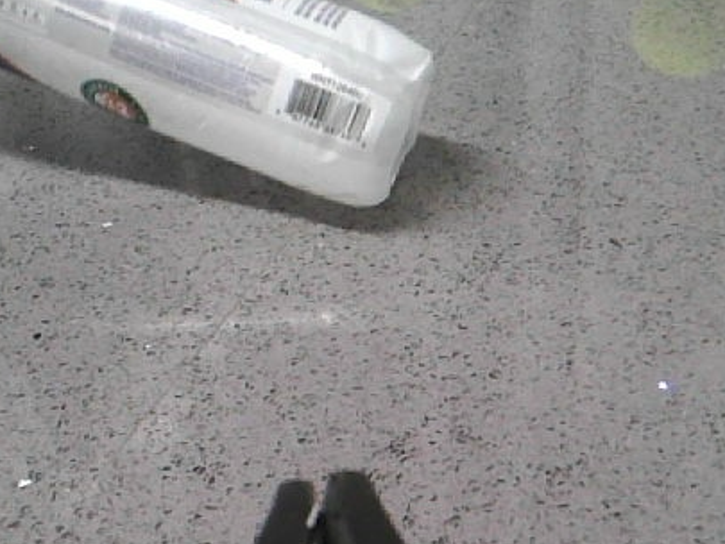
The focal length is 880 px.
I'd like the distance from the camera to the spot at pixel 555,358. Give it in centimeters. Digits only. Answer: 30.8
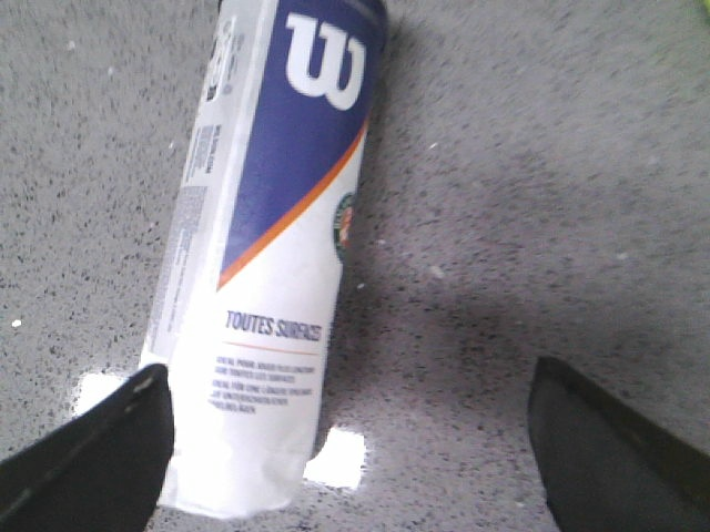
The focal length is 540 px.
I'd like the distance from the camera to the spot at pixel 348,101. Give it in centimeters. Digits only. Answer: 22.2
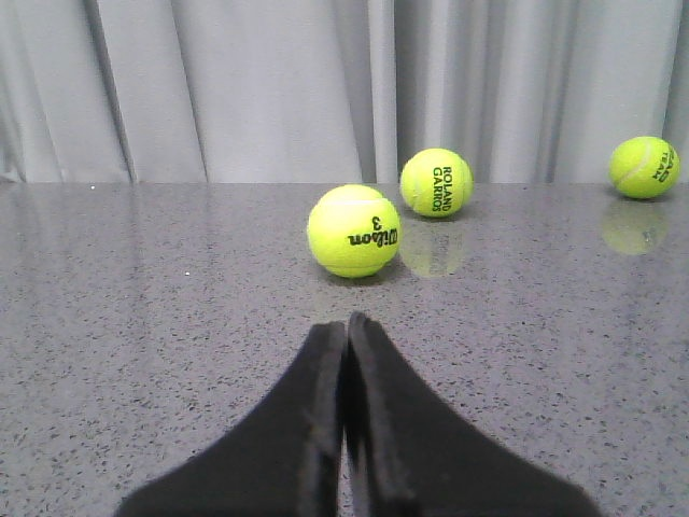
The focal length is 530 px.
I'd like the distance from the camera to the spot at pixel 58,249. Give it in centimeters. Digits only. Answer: 47.6
